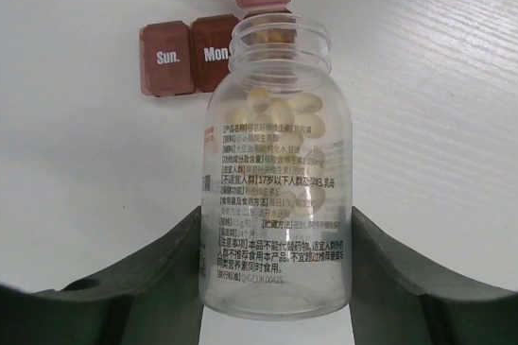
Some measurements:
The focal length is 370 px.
How wide must the gripper open to fit around the pill bottle?
[A] 92 millimetres [B] 13 millimetres [C] 24 millimetres [D] 47 millimetres

D

What is the longest measurement of the pill bottle?
[A] 93 millimetres [B] 56 millimetres

A

